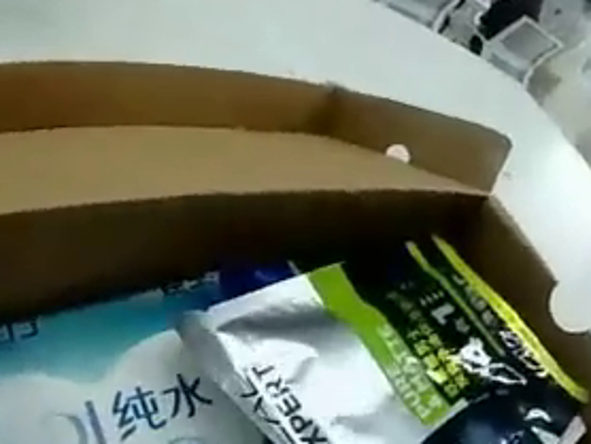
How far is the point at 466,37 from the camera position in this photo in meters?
2.803

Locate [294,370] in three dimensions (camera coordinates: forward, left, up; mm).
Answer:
(141, 1, -49)

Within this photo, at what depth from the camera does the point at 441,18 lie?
8.037ft

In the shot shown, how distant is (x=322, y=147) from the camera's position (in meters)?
0.273

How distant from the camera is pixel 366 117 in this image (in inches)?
12.29

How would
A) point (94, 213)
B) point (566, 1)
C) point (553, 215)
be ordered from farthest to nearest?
point (566, 1) → point (553, 215) → point (94, 213)

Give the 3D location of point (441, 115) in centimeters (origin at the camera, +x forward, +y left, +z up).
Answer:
(26.7, -9.0, 6.9)

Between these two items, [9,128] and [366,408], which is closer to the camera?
[366,408]

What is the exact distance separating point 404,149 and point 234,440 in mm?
212

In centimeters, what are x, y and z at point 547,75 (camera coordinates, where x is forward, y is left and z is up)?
(283.0, -181.5, 116.3)

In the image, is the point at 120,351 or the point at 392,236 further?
the point at 392,236

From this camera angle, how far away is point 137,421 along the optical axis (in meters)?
0.126

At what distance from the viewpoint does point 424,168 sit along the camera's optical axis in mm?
269

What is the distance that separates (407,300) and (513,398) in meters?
0.062

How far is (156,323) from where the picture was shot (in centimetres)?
14.9

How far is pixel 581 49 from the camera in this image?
262.1 centimetres

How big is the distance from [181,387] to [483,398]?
11.3cm

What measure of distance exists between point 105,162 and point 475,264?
0.189 meters

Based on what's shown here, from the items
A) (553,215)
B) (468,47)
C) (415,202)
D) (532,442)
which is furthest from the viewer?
(468,47)

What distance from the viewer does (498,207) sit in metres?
0.224

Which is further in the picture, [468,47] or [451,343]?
[468,47]

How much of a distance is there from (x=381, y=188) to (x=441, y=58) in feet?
2.412

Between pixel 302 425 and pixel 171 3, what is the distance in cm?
50.1
